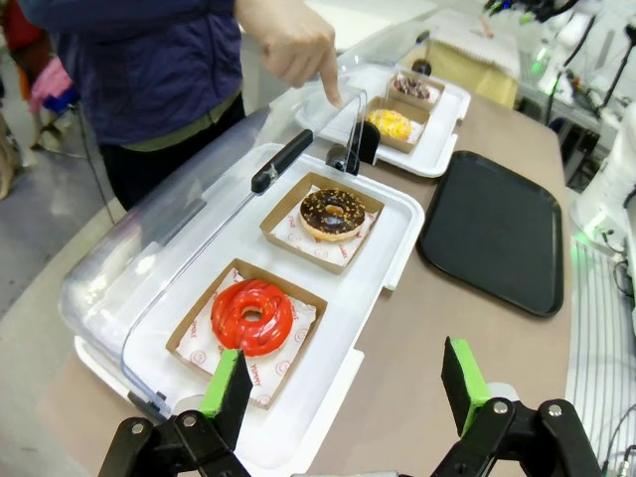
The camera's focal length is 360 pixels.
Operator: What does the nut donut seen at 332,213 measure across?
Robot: ~91 mm
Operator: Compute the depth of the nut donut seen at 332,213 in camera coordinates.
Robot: ~512 mm
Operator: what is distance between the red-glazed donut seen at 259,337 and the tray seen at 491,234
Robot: ~417 mm
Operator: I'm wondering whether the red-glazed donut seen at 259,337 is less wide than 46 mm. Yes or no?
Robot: No
